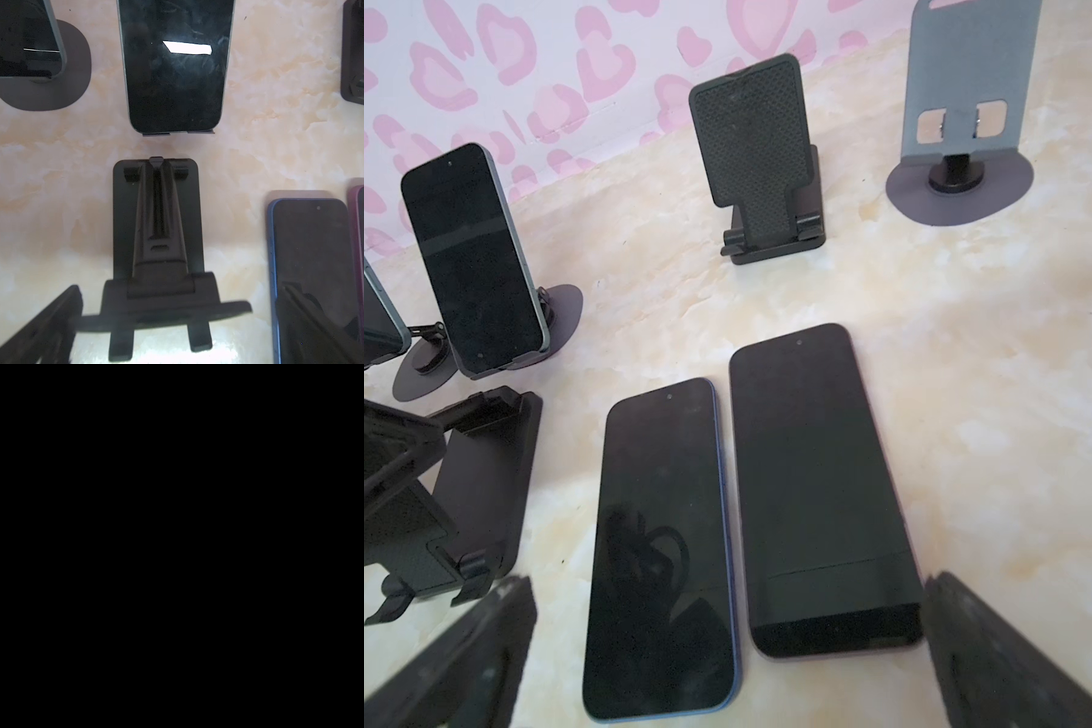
<question>The gripper should point straight at the empty black folding stand at <156, 226>. How far must it move in each in-plane direction?</question>
<answer>11 mm left, 18 mm up</answer>
<question>From the fingertips, how far forward (along the gripper axis) is the empty black folding stand at <156, 226>?</question>
<answer>27 mm</answer>
